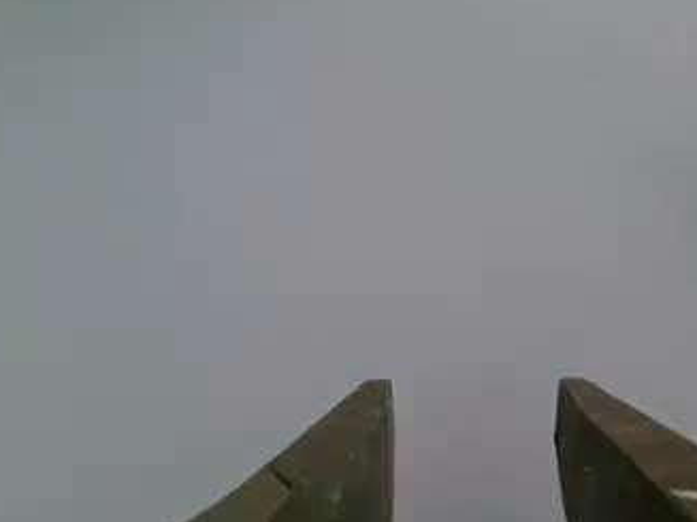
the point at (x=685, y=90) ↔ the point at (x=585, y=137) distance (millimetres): 36
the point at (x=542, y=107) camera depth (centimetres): 19.3
